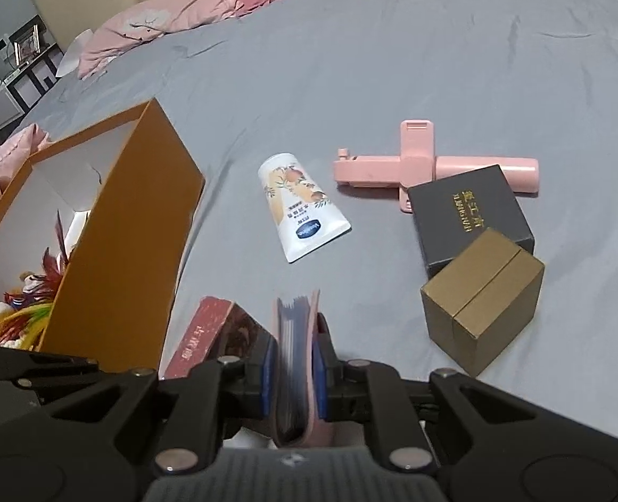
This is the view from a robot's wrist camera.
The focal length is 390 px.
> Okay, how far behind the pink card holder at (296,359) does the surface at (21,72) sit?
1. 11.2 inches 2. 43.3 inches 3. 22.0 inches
2
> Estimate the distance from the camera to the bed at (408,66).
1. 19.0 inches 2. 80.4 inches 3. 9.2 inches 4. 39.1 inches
1
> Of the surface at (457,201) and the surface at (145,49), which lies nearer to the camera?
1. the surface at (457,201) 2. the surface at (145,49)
1
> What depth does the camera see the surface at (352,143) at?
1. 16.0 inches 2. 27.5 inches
1
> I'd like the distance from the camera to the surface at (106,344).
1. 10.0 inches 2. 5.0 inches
1
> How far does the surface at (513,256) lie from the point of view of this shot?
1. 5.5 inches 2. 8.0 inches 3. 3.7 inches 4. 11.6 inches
2
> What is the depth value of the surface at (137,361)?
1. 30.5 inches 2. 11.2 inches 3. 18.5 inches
2
